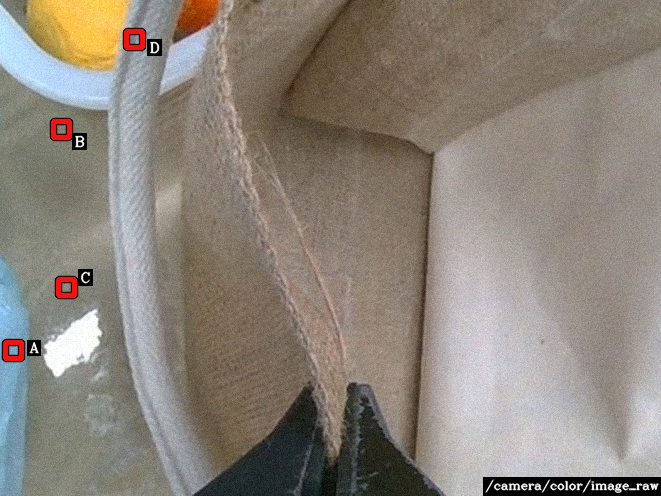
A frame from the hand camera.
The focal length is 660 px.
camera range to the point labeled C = 12.6in.
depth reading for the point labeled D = 5.1in.
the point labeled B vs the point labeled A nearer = The point labeled A.
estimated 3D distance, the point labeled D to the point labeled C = 8.6in.
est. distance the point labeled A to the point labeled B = 6.6in.
